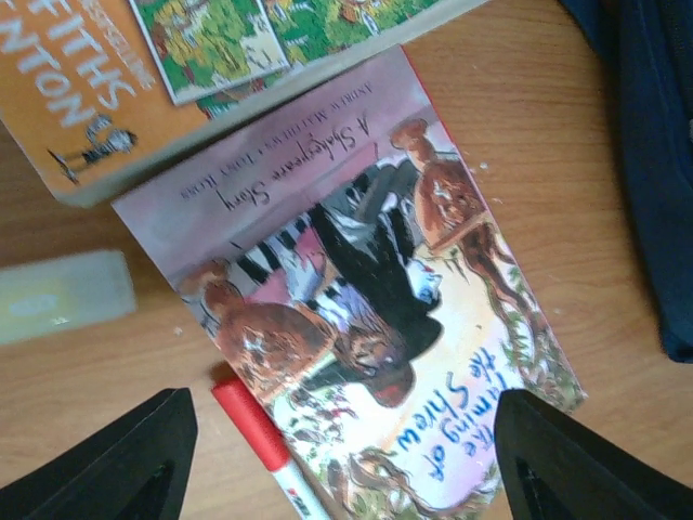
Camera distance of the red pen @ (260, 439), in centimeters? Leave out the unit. 15.9
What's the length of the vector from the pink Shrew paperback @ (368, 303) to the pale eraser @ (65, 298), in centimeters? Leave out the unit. 10.6
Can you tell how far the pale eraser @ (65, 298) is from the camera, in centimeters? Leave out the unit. 13.3
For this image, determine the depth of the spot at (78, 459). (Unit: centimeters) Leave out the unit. 6.1
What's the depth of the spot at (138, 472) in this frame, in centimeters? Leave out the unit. 6.7
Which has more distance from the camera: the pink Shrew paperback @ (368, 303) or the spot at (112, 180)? pink Shrew paperback @ (368, 303)
